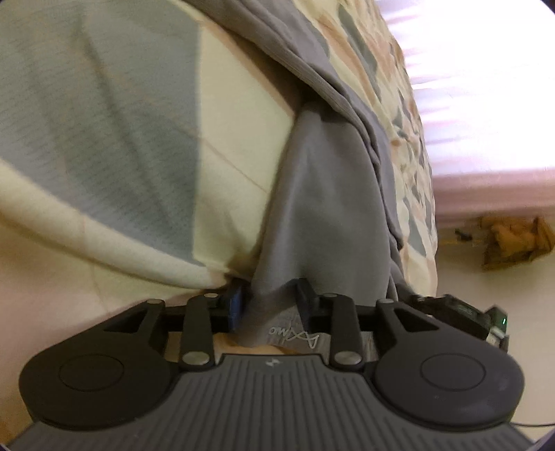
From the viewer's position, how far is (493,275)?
1.528m

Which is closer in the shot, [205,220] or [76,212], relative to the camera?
[76,212]

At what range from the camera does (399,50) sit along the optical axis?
87.7 cm

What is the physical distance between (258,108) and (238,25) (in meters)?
0.065

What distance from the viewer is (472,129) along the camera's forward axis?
133.6 centimetres

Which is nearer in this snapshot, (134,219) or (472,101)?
(134,219)

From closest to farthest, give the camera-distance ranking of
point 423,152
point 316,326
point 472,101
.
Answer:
point 316,326, point 423,152, point 472,101

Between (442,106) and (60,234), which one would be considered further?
(442,106)

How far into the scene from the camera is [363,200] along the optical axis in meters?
0.172

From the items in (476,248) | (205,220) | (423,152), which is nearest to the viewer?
(205,220)

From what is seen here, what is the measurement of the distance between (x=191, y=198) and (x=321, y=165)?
9.3 cm

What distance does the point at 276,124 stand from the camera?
0.582 feet

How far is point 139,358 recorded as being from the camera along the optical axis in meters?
0.056

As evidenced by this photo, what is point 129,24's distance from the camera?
9.1 centimetres

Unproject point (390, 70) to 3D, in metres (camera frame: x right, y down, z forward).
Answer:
(0.377, -0.494, 0.681)

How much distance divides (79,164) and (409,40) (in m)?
1.880

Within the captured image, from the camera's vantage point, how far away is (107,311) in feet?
0.284

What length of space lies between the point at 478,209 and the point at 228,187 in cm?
217.6

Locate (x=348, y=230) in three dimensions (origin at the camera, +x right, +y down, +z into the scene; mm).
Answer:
(48, 5, 163)

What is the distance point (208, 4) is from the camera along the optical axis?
0.403ft

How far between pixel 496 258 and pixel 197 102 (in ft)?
7.282

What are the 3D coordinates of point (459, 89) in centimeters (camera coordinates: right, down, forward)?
(122.4, -87.6, 122.3)

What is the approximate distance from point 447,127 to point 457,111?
0.146 m
